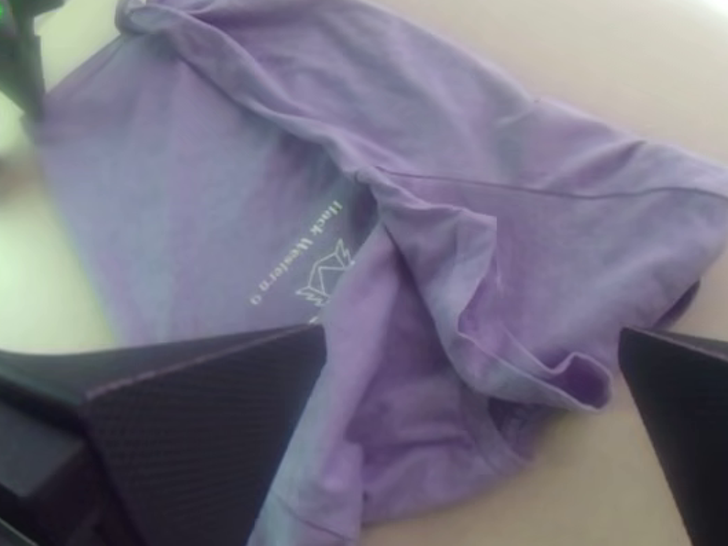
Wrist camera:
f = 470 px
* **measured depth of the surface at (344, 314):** 258 mm.
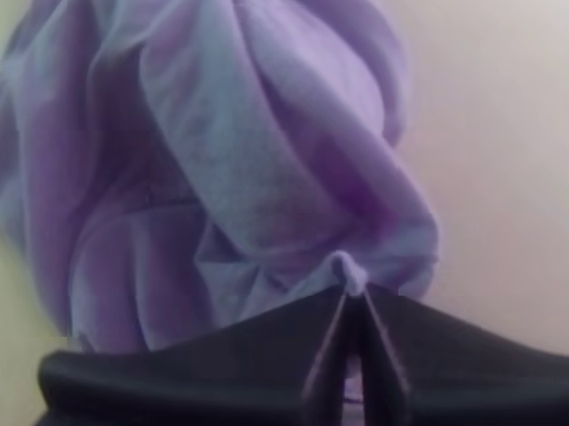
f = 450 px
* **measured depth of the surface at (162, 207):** 179 mm.
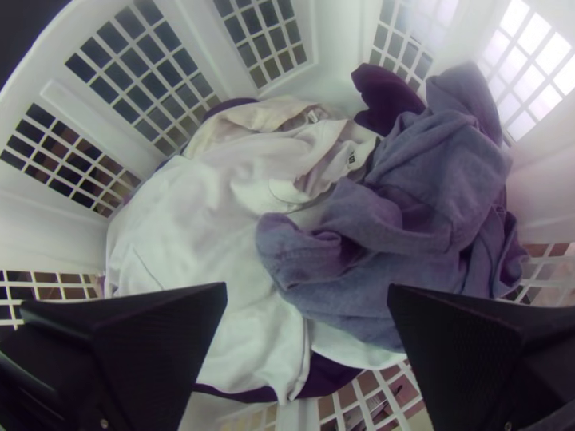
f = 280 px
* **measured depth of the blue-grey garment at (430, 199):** 148 mm.
